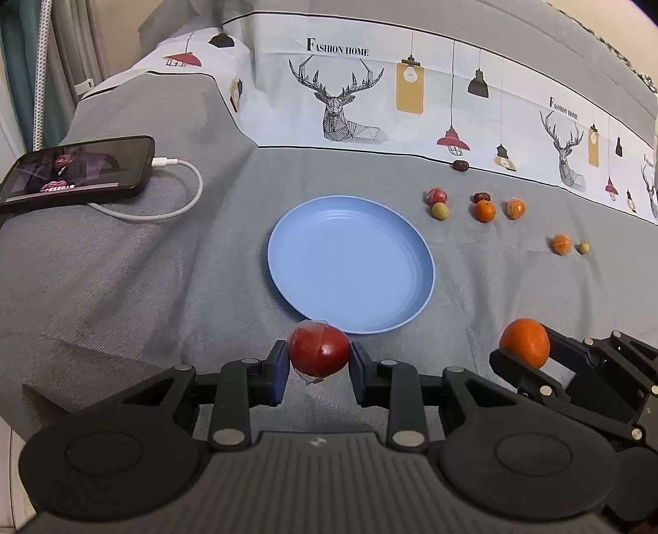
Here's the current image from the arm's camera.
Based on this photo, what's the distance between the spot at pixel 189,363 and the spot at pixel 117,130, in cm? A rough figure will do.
25 cm
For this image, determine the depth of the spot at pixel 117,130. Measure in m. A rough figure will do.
0.23 m
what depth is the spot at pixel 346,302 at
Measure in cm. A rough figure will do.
34 cm
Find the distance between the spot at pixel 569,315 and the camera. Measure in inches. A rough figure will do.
14 in
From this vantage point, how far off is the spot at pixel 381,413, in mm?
273 mm
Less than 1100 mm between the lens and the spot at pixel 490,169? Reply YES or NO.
YES
